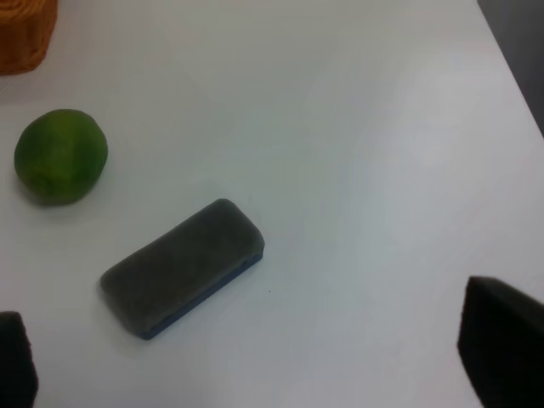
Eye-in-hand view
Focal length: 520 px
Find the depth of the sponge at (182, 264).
Depth: 30.6 centimetres.
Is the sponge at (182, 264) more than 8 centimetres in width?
No.
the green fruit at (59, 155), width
Roughly 5.7 centimetres.
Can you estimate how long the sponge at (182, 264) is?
I'd say 9.7 centimetres.
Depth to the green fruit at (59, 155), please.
31.0 centimetres or so.
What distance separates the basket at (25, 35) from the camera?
Close to 35.3 centimetres.
